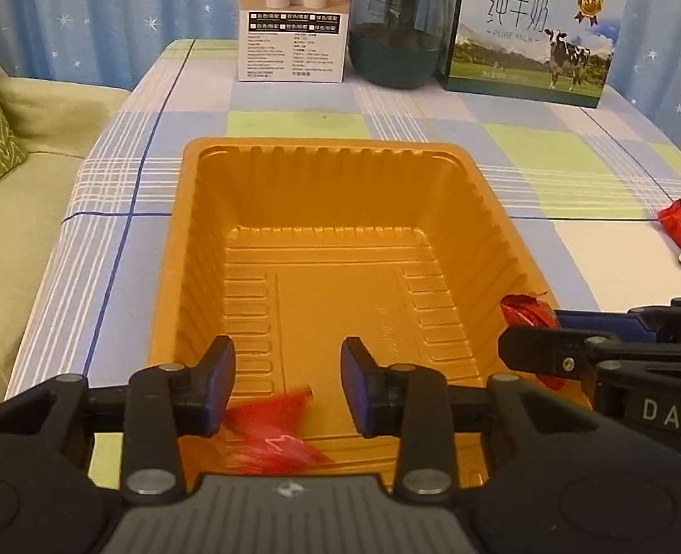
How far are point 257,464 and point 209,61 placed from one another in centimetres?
55.0

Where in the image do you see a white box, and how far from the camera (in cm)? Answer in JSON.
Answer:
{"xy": [296, 14], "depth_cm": 49.1}

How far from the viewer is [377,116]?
0.506 metres

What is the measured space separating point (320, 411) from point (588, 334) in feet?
0.510

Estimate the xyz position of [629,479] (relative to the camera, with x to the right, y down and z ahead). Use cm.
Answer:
(4.5, 3.2, 5.8)

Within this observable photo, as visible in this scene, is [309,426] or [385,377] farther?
[309,426]

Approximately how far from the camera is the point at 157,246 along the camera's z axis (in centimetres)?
33.1

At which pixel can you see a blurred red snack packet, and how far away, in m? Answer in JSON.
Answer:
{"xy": [274, 433], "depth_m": 0.225}

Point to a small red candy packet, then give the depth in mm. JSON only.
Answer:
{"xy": [529, 310], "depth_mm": 195}

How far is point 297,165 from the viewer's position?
0.334 meters

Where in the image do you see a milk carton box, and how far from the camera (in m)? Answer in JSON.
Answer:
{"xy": [532, 23], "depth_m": 0.529}

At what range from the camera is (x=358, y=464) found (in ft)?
0.781

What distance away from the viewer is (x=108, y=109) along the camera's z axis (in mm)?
883

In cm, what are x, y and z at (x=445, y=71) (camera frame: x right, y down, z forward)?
(14.5, -27.0, 57.8)

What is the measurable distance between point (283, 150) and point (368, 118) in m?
0.208

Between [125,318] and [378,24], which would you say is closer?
[125,318]

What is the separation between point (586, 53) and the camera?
22.28 inches

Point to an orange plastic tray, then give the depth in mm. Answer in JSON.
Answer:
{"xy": [334, 174], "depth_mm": 342}

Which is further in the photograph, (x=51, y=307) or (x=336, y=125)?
(x=336, y=125)

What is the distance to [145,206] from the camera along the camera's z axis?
14.06 inches

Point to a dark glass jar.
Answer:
(400, 23)

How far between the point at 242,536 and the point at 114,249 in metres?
0.316

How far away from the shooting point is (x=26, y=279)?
2.259ft
